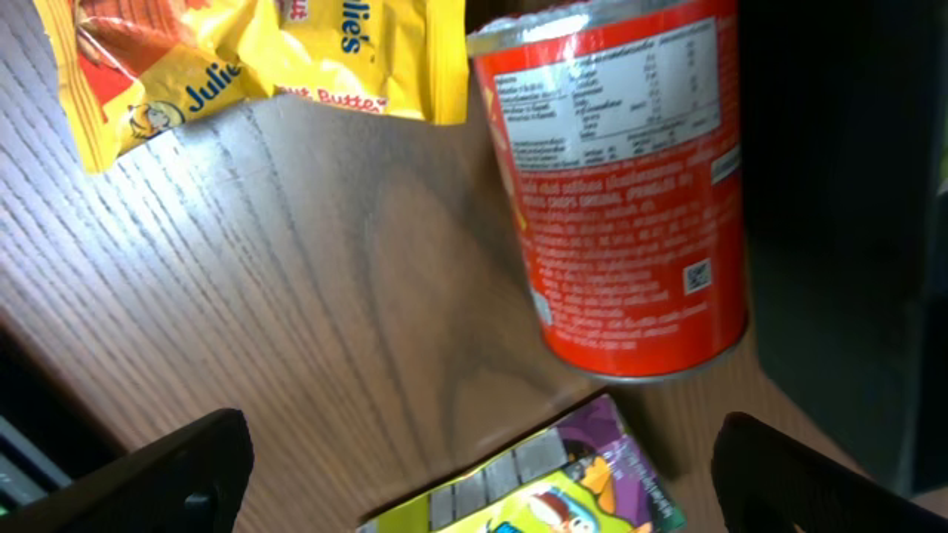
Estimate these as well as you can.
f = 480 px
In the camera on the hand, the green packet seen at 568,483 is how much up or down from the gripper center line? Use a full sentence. In the wrist view, the vertical jog that puts the tool tip in line with the green packet seen at 568,483 is 10.1 centimeters down.
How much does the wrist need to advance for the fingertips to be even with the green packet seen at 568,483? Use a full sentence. The approach depth from the fingertips to the green packet seen at 568,483 is about 7.3 centimeters.
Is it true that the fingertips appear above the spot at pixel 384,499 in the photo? Yes.
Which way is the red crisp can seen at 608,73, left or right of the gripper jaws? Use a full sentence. Measured against the claw, the red crisp can lies right.
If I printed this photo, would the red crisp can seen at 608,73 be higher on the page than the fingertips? Yes.
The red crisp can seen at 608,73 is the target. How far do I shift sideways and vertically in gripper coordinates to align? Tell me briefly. Move the gripper 2.9 centimeters right and 6.4 centimeters up.
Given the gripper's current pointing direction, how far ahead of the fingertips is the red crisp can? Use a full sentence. The approach depth from the fingertips to the red crisp can is about 4.4 centimeters.
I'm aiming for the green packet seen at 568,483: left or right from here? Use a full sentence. To grasp the green packet seen at 568,483, the jaws have to slide right.
